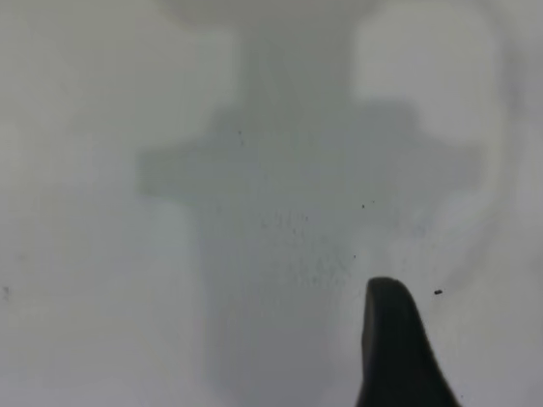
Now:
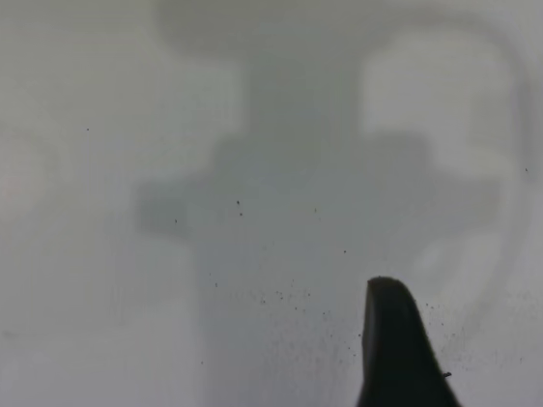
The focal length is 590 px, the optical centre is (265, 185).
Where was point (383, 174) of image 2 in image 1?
[378, 100]
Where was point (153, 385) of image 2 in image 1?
[159, 304]
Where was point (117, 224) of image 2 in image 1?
[122, 151]
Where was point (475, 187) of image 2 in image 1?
[467, 111]
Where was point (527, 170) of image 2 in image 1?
[517, 95]
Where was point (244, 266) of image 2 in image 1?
[245, 191]
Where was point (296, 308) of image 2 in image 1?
[294, 231]
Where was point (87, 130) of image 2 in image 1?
[91, 57]
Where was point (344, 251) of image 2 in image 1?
[340, 176]
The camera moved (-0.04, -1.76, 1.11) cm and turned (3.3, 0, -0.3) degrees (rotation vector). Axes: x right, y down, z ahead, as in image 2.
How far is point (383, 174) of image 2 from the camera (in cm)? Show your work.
Match in image 1: (378, 100)
Lens distortion: small
With the camera's turn undone = (378, 100) rotated by (-3.3, 0, 0.3) degrees = (378, 135)
Shift in y = 135 - 174 = -39 px
Pixels from centre = 135 - 185 = -50 px
Depth = (focal length * move down - pixels from centre * move ahead) / shift = (590 * (-1.76) - (-50) * 1.11) / (-39) = (-1038.4 - (-55.5)) / (-39) = -982.9 / (-39) = 25.2 cm
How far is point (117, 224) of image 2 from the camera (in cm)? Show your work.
Match in image 1: (122, 151)
Lens distortion: small
With the camera's turn undone = (122, 151) rotated by (-3.3, 0, 0.3) degrees = (122, 184)
Shift in y = 184 - 224 = -40 px
Pixels from centre = 184 - 185 = -1 px
Depth = (focal length * move down - pixels from centre * move ahead) / shift = (590 * (-1.76) - (-1) * 1.11) / (-40) = (-1038.4 - (-1.11)) / (-40) = -1037.29 / (-40) = 25.9 cm
